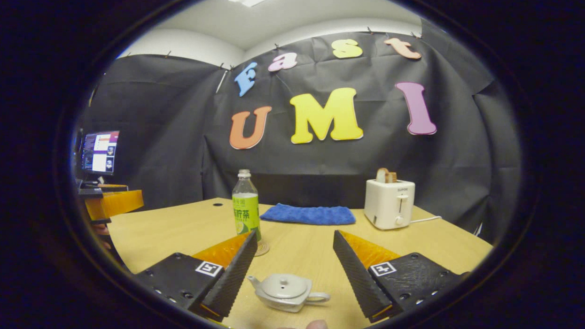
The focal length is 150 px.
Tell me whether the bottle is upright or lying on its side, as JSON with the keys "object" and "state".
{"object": "bottle", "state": "upright"}
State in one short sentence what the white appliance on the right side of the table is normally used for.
It is a toaster, used for toasting bread.
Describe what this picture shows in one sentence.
A fisheye view of a light wooden table with a green-labelled bottle, a small white teapot, a blue cloth and a white toaster, between two gripper fingers and in front of a black backdrop with colourful letters.
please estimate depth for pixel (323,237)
From the viewpoint of this photo, pixel (323,237) is 0.371 m away.
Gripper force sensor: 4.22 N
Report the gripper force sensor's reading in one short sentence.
The gripper force sensor reads 4.22 N.
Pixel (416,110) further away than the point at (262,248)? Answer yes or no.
Yes.
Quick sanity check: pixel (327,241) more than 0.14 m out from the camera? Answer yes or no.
Yes.
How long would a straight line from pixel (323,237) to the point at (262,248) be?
A straight line from pixel (323,237) to the point at (262,248) would be 0.174 m long.
